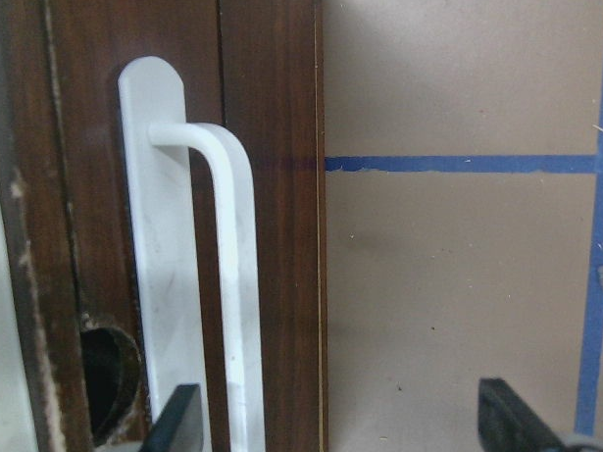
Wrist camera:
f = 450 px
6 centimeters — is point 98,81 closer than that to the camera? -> no
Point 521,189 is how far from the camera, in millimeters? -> 252 millimeters
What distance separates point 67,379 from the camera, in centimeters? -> 13.1 centimeters
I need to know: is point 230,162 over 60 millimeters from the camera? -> yes
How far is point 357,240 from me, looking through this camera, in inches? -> 11.8 inches
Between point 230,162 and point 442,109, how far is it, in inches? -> 6.6 inches
